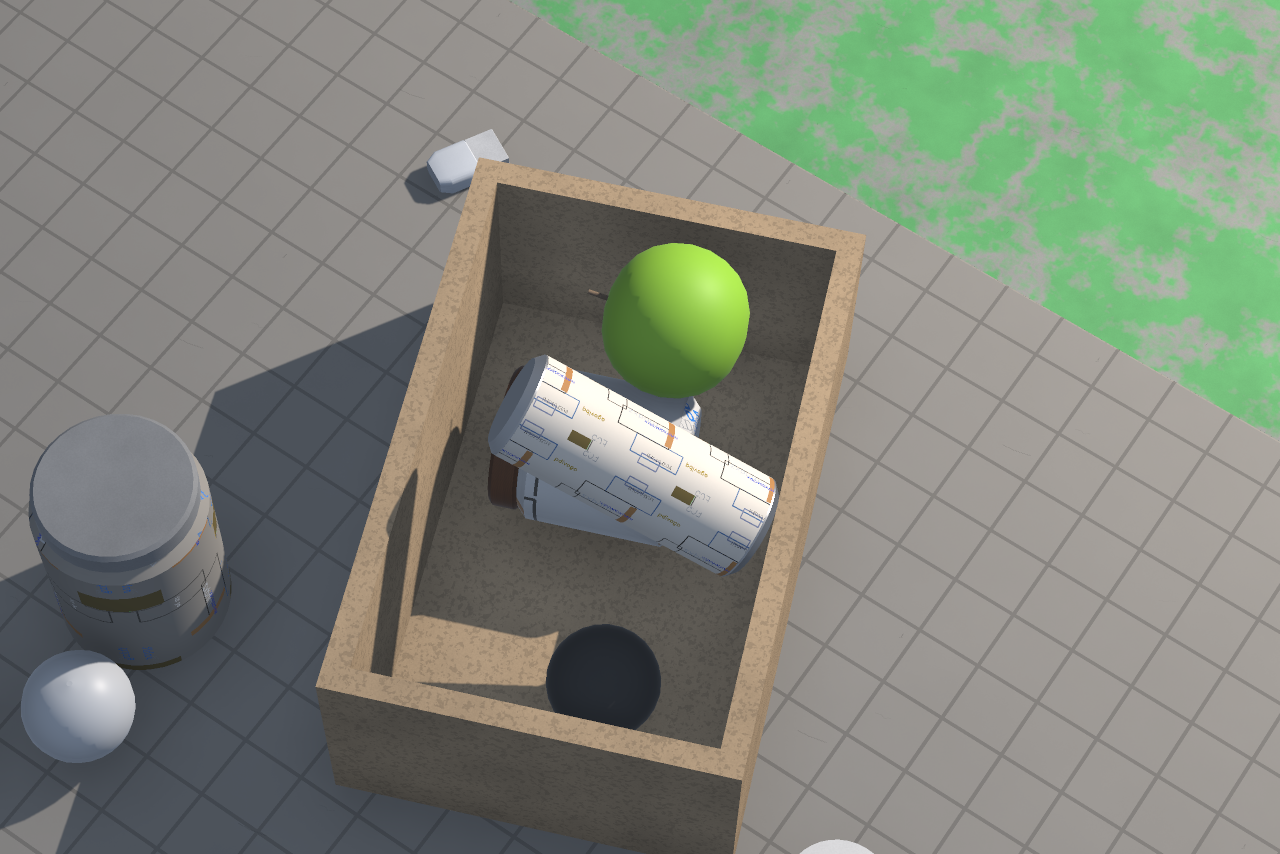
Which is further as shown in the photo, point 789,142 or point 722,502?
point 789,142

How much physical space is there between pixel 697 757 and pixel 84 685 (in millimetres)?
307

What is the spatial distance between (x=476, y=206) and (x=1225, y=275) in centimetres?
107.1

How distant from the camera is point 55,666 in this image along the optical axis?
141.1 cm

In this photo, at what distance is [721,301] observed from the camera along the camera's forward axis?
4.660ft

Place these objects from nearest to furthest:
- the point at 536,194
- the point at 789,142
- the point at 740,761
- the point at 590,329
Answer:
the point at 740,761, the point at 536,194, the point at 590,329, the point at 789,142

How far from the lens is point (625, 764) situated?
4.363 ft

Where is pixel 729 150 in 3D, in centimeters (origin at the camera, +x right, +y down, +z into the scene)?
(5.0, -15.4, 162.4)

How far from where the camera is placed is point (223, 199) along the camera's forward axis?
160.3 centimetres

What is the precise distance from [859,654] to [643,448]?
0.634ft

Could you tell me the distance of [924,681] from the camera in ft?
4.824

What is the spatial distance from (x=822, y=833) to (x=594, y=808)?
0.121 meters

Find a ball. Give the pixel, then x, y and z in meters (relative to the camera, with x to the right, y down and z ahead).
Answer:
(78, 706), at (-0.270, 0.134, 1.400)

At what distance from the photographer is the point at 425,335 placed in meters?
1.424

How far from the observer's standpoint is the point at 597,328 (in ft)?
5.131

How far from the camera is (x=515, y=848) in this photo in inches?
56.07

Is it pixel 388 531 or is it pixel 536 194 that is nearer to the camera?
pixel 388 531

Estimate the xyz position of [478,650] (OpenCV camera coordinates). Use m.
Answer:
(-0.082, 0.113, 1.472)
